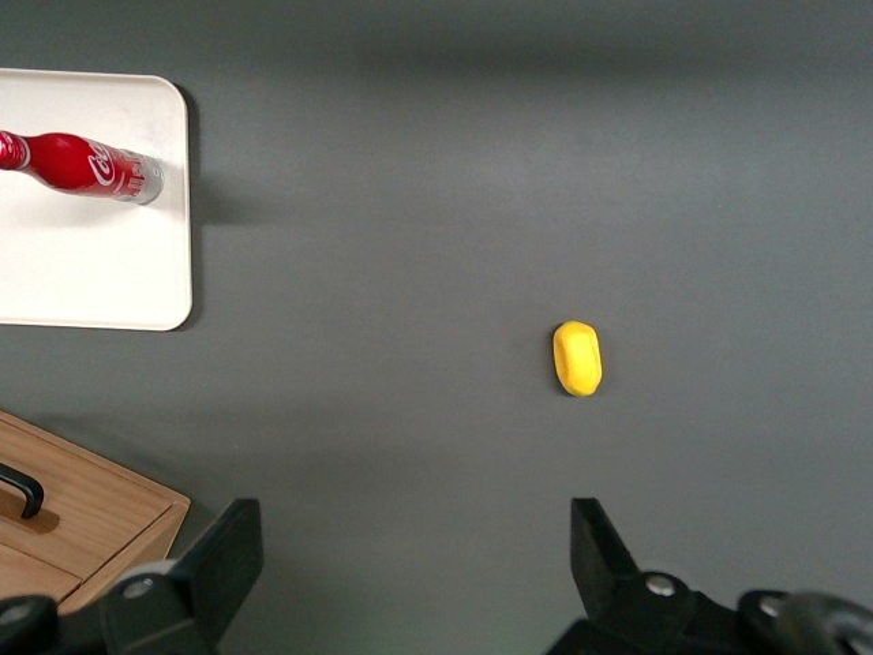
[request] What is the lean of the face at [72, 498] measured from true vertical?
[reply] 1 deg.
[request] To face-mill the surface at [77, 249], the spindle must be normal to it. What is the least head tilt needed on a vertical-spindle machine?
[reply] 1 deg.
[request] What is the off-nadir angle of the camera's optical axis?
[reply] 9 deg.
